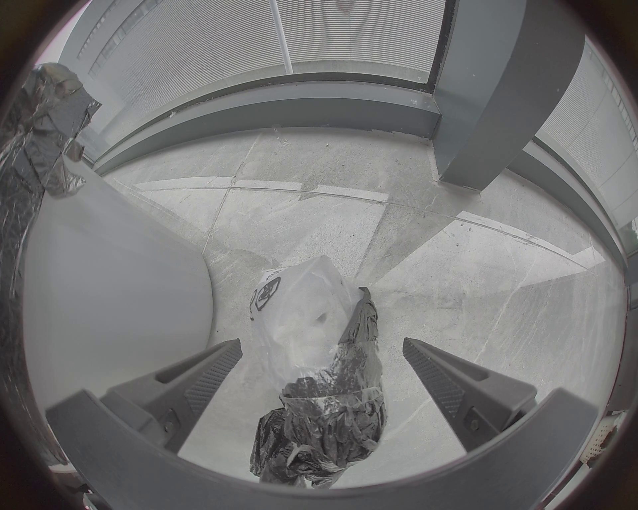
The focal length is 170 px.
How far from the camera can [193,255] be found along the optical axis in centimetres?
16.0

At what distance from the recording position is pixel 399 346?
0.432 feet
